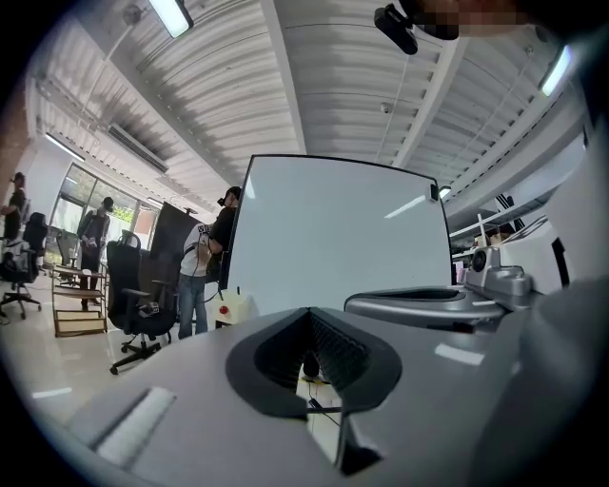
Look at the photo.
1. Tell me the distance between the camera and the whiteboard at pixel (x=333, y=238). Report lengths in millimeters. Leave out the unit.
606
2. In three-dimensional space, how far apart are the whiteboard at pixel (x=333, y=238) and the point at (x=231, y=237) in millimeters? Leave out the unit.
458
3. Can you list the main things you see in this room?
Whiteboard, office chairs, people, wooden shelf, ceiling lights, gripper
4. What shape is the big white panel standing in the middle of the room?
It is a rectangle, though the wide lens makes its edges look curved.
5. Depth reading at the point at (x=334, y=142) in millimeters? Leave out the unit.
1773
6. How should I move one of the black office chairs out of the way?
Hold it by the backrest and roll it slowly on its wheels, keeping clear of the people nearby.
